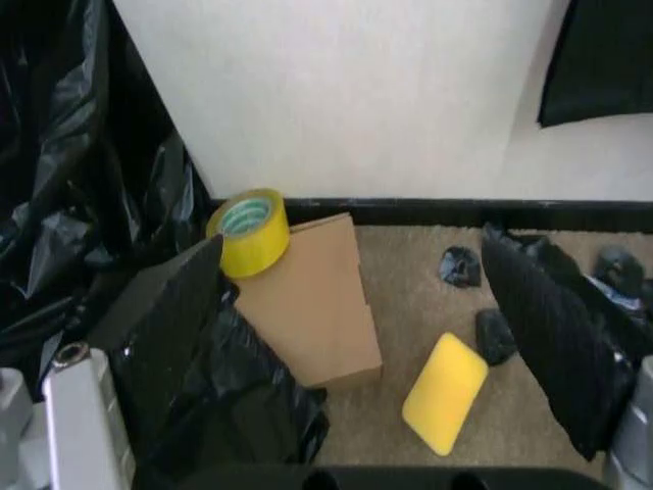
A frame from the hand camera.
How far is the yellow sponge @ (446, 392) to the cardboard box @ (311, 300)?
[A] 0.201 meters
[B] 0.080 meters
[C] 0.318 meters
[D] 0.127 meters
A
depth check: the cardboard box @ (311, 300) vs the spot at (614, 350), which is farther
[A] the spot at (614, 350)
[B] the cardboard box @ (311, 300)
B
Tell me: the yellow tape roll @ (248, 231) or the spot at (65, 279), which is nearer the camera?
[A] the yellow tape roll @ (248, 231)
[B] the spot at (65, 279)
B
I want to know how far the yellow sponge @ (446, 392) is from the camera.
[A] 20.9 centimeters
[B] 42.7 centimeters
B
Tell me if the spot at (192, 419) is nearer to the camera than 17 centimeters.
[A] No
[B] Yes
A
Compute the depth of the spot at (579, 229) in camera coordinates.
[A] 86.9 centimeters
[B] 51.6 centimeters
B
